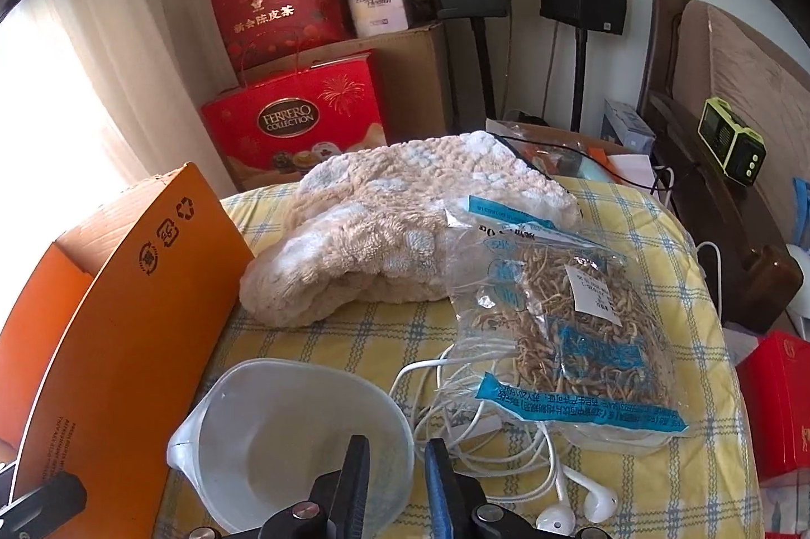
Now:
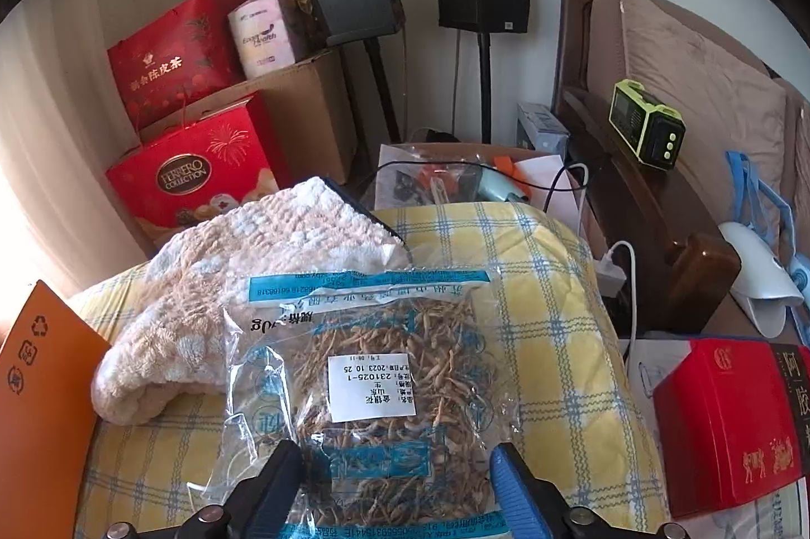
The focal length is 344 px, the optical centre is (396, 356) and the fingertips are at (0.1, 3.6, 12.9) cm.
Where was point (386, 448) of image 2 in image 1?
[612, 345]
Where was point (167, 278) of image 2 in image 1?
[334, 191]
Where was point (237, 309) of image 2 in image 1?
[461, 217]
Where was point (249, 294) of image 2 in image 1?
[469, 206]
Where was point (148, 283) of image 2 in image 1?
[304, 194]
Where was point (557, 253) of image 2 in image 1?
[677, 236]
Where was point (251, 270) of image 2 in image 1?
[444, 194]
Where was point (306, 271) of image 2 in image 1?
[508, 204]
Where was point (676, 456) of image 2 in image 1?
[752, 420]
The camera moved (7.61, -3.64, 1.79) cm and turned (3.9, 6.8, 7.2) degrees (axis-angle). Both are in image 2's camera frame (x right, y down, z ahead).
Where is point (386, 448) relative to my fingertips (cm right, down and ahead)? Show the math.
In image 1: (612, 345)
Lens distortion: too large to triangulate
Estimated depth ~ 10.9 cm
Right of the camera = (x - centre x) * depth / focal length = (386 - 396) * 10.9 / 344 = -0.3 cm
Down from the camera = (y - centre y) * depth / focal length = (448 - 356) * 10.9 / 344 = 2.9 cm
From the fingertips = (right, down, depth) - fingertips = (-0.3, 2.9, 10.9) - (0.1, 3.6, 12.9) = (-0.4, -0.7, -2.0) cm
If I closed now, would that point be between the fingertips? maybe
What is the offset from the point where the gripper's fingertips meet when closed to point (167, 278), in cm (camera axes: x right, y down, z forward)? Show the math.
In image 1: (334, 191)
Lens distortion: too large to triangulate
Estimated depth ~ 19.2 cm
Right of the camera ~ -15.6 cm
Down from the camera ~ -5.4 cm
From the fingertips = (right, down, depth) - fingertips = (-15.6, -5.4, 19.2) - (0.1, 3.6, 12.9) = (-15.7, -9.0, 6.3) cm
If I closed now, would that point be between the fingertips? no
